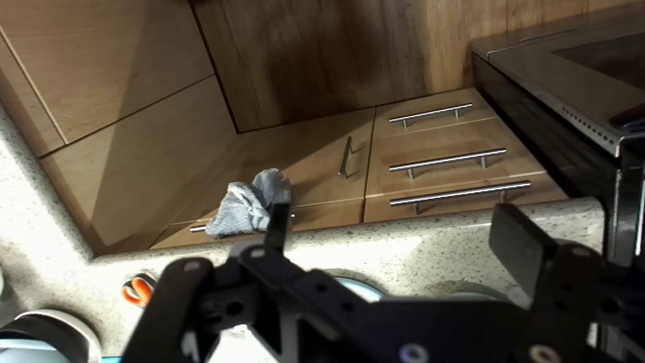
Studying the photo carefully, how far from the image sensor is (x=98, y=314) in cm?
69.2

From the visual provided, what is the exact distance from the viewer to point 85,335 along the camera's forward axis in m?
0.686

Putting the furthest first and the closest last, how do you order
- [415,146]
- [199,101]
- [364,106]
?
[364,106] → [199,101] → [415,146]

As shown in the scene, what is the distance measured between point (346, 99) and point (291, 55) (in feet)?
0.779

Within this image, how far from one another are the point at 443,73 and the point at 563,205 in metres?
0.832

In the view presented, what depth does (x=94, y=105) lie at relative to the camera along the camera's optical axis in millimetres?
730

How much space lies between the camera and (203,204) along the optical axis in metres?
0.828

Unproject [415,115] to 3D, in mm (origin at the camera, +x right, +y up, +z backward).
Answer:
(236, 175, -963)

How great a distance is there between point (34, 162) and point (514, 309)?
70.0cm

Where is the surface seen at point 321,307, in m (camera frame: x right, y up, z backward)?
(-0.001, -0.029, -0.085)

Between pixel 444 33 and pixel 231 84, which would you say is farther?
pixel 231 84

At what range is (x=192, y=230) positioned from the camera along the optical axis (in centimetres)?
67.4

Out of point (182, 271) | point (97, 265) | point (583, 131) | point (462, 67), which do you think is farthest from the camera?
point (462, 67)

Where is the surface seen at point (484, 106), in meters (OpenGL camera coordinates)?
(0.407, 0.195, -0.947)

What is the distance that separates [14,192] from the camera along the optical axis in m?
0.583

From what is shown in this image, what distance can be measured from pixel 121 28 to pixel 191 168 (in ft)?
1.210

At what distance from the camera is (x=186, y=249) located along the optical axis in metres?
0.601

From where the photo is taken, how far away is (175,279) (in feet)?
0.335

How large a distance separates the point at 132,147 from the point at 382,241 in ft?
1.983

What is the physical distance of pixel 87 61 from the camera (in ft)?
2.392

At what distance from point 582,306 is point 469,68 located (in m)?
1.231

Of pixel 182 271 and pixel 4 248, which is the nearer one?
pixel 182 271

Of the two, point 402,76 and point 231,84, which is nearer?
point 402,76
